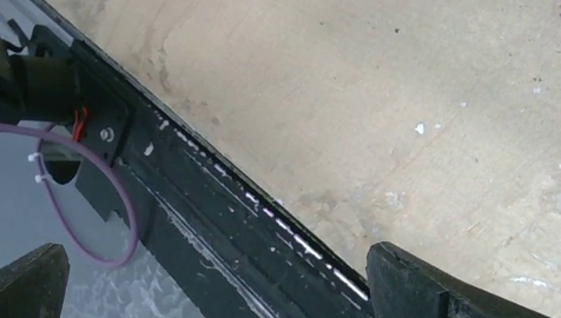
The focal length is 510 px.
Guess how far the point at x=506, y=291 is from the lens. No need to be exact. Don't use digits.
Two hundred seventy-nine millimetres
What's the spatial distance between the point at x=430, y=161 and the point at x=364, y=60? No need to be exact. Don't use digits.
Seventy-five millimetres
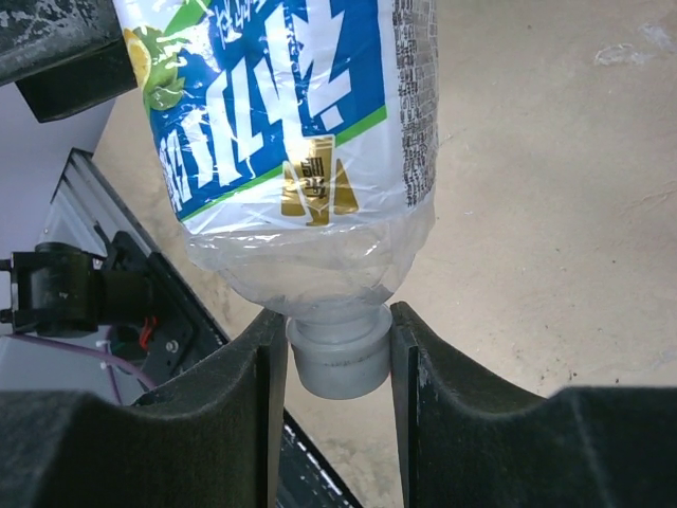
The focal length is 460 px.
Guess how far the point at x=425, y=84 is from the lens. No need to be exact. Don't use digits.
Ninety-two millimetres
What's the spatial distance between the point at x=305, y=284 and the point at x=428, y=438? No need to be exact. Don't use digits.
Forty millimetres
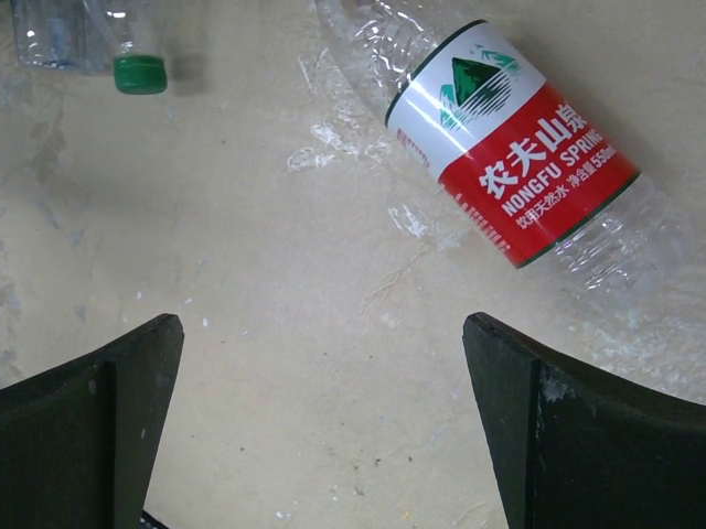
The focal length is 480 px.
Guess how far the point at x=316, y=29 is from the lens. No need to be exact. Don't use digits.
Two hundred seventy-six millimetres
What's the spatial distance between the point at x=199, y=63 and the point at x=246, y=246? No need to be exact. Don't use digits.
One hundred twenty-six millimetres
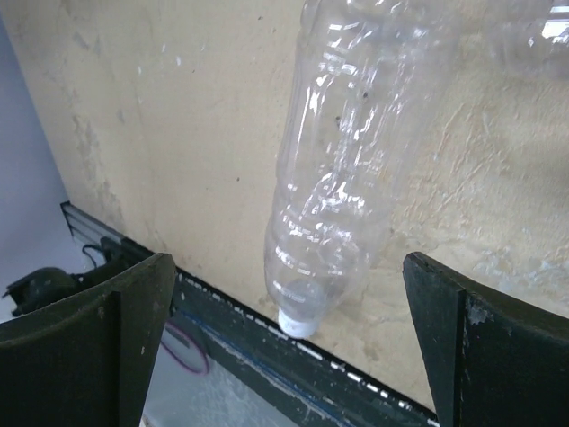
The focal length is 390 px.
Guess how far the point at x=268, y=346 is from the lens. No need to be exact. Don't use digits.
Three hundred eighty-one millimetres
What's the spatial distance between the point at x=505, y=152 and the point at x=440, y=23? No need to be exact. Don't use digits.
Sixty-three millimetres
